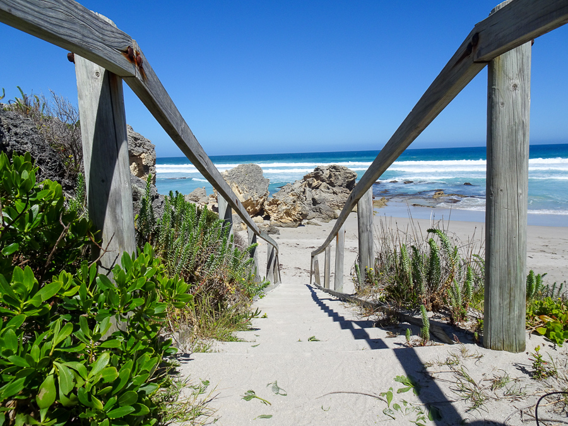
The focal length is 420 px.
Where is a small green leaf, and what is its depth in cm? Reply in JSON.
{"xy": [47, 392], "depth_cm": 86.5}
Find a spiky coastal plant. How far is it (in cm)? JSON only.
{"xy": [199, 250], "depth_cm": 201.2}
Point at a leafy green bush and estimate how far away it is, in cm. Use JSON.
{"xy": [425, 274], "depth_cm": 193.5}
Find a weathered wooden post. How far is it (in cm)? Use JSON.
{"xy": [105, 158], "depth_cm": 120.6}
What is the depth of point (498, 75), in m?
1.320
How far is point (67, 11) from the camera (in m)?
0.956
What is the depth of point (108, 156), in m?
1.209
